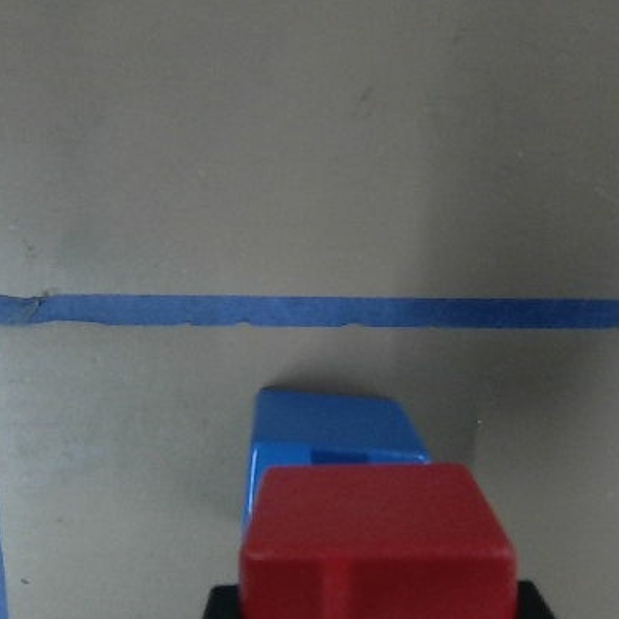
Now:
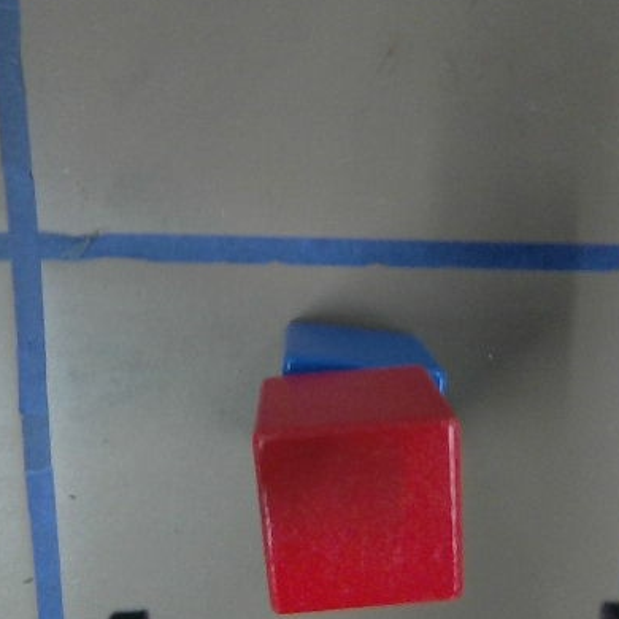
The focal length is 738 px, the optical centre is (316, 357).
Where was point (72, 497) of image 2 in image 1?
[24, 581]
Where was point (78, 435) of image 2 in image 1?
[29, 514]
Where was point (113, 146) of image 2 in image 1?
[63, 201]
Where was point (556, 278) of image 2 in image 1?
[549, 337]
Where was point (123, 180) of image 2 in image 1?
[74, 237]
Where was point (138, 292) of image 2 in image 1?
[93, 358]
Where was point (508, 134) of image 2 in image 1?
[495, 183]
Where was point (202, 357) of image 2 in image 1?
[165, 427]
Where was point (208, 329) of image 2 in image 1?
[171, 397]
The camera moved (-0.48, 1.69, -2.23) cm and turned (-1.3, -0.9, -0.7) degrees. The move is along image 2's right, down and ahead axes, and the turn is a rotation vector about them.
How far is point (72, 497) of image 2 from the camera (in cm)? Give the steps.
In image 1: (24, 581)
Lens distortion: small
Corrected for the turn = (24, 581) rotated by (1.3, 0.9, 0.7) degrees = (37, 558)
Parallax in y = 558 - 497 = 61 px
Pixels from centre = 558 - 357 = 201 px
Depth = (focal length × move down - pixels from centre × move ahead) / parallax = (738 × 1.69 - 201 × (-2.23)) / 61 = (1247.22 - (-448.23)) / 61 = 1695.45 / 61 = 27.8 cm
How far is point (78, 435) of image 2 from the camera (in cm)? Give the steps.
In image 1: (29, 514)
Lens distortion: small
Corrected for the turn = (29, 514) rotated by (1.3, 0.9, 0.7) degrees = (42, 492)
Parallax in y = 492 - 435 = 57 px
Pixels from centre = 492 - 357 = 135 px
Depth = (focal length × move down - pixels from centre × move ahead) / parallax = (738 × 1.69 - 135 × (-2.23)) / 57 = (1247.22 - (-301.05)) / 57 = 1548.27 / 57 = 27.2 cm
